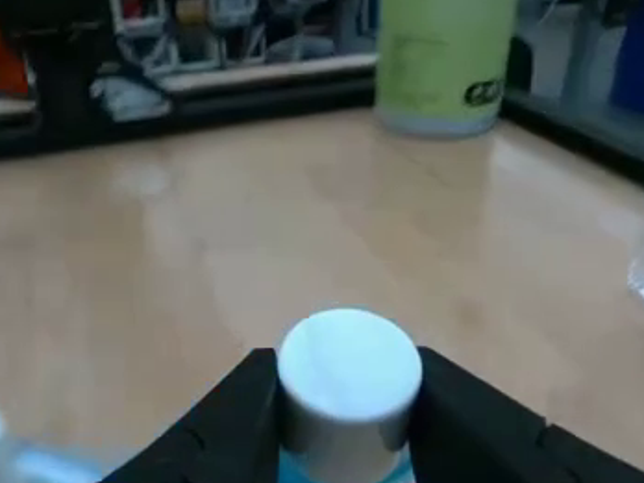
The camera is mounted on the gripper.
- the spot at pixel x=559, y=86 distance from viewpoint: 326.2 centimeters
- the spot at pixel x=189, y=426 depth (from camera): 7.2 centimeters
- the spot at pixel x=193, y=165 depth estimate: 46.6 centimeters
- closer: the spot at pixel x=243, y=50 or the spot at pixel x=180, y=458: the spot at pixel x=180, y=458
